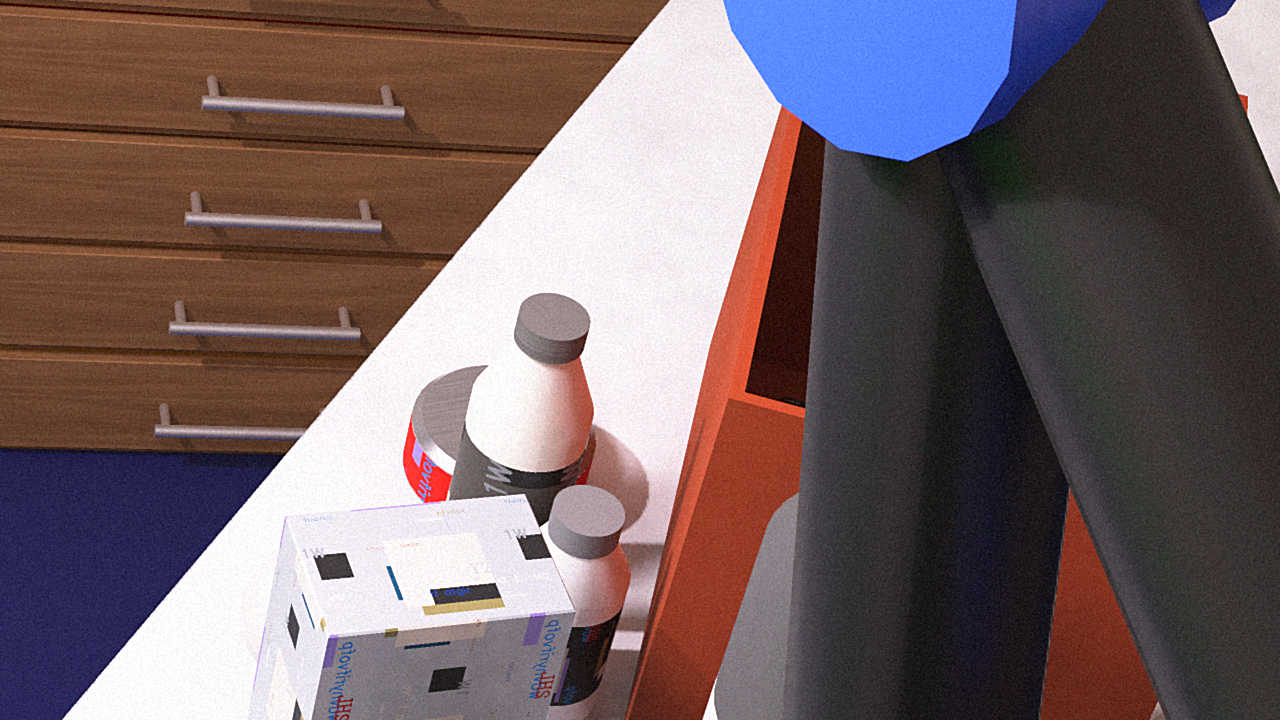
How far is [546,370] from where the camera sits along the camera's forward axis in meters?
1.239

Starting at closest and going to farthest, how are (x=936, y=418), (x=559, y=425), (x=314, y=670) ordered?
(x=936, y=418)
(x=314, y=670)
(x=559, y=425)

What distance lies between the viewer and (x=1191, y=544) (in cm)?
61.3

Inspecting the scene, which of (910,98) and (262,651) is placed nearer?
(910,98)

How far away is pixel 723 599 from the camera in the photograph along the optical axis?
1.189 meters

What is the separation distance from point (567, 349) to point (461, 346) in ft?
0.756

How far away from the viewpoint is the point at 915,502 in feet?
2.244

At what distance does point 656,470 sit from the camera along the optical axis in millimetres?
1418

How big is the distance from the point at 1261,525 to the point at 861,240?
11.1 cm

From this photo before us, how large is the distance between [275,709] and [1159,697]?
0.577 m

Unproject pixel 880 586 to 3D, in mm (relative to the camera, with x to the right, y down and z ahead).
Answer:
(56, 52, 699)

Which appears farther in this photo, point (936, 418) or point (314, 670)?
point (314, 670)

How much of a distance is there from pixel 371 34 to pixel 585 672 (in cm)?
116.6

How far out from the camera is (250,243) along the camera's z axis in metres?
2.462

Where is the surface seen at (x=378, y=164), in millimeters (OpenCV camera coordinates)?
(-211, -157, 2432)

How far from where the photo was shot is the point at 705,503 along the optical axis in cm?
115.9

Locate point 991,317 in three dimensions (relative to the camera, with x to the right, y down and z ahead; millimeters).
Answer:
(77, -9, 659)

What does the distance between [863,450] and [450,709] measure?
0.479 metres

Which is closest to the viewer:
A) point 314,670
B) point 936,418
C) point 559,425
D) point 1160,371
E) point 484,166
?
point 1160,371

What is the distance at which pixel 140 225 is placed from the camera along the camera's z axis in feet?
7.967

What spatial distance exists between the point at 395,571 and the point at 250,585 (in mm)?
154

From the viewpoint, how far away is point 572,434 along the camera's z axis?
125.5 centimetres
